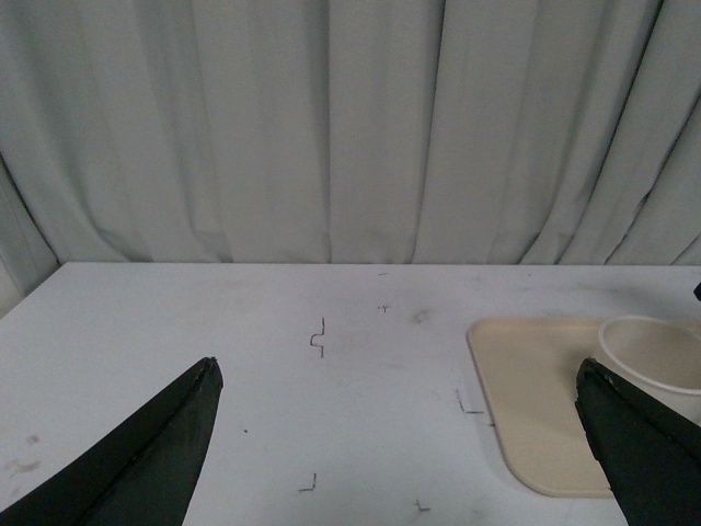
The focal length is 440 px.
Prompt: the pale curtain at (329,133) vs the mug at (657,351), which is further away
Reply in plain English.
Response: Ranking the pale curtain at (329,133) and the mug at (657,351) by depth, the farther comes out as the pale curtain.

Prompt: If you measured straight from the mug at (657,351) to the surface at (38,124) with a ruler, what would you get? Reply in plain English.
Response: The distance of the mug at (657,351) from the surface at (38,124) is about 0.685 metres.

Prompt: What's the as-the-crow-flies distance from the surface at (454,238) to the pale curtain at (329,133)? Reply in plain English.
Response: Straight-line distance, the surface at (454,238) to the pale curtain at (329,133): 0.222 metres.

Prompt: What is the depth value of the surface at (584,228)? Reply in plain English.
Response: Looking through the camera, the surface at (584,228) is about 0.585 metres away.

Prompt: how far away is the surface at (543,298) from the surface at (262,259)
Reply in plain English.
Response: The segment joining the surface at (262,259) and the surface at (543,298) has a length of 0.388 metres.

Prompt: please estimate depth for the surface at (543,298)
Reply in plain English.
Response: The picture puts the surface at (543,298) at a depth of 0.567 metres.

